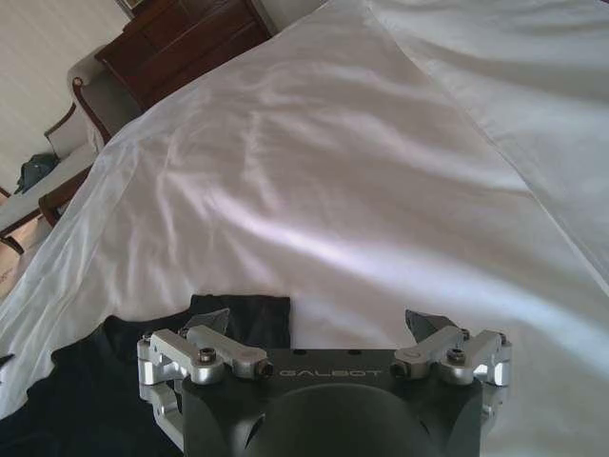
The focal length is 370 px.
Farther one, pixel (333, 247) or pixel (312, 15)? Pixel (312, 15).
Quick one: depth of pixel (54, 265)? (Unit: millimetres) 860 mm.
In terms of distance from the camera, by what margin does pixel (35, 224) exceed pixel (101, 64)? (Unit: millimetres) 1088 mm.
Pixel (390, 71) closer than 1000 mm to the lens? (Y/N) Y.
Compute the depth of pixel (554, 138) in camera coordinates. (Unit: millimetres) 296 mm.
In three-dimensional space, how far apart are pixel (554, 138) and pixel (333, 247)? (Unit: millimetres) 218 mm.
